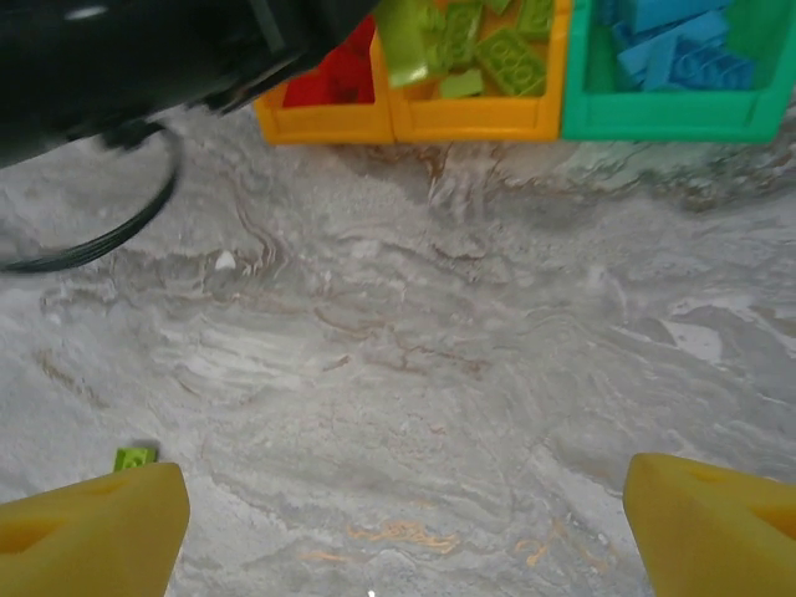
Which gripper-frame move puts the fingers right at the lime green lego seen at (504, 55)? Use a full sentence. From the current fingertip position, the lime green lego seen at (504, 55) is reached by moving 80 mm to the right, 83 mm up and 343 mm forward.
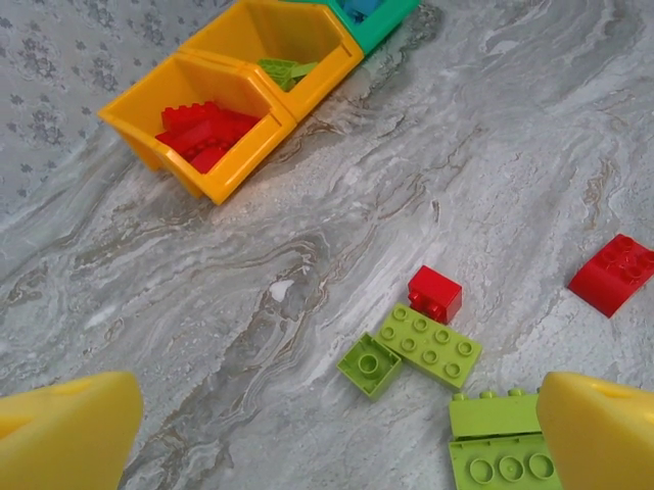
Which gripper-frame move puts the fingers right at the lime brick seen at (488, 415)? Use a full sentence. From the current fingertip position, the lime brick seen at (488, 415) is reached by moving 84 mm to the right, 108 mm down and 90 mm forward.
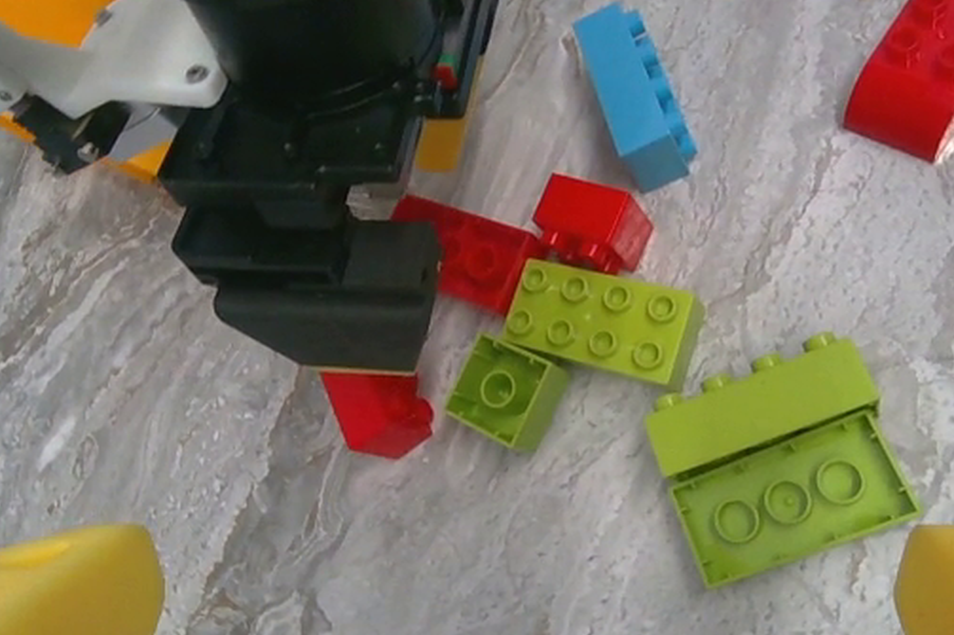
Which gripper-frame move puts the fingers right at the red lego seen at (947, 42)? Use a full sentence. From the current fingertip position, the red lego seen at (947, 42) is reached by moving 131 mm to the right, 43 mm up and 173 mm forward.
